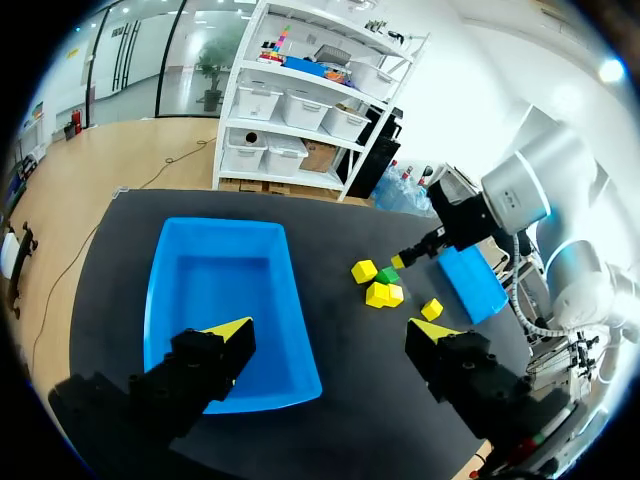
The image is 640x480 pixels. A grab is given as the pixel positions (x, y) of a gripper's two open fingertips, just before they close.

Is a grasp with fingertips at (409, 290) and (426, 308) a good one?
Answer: No

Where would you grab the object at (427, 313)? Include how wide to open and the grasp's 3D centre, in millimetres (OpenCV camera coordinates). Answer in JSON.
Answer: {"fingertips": [[420, 303], [437, 319]], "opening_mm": 55, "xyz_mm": [206, 139, 388]}

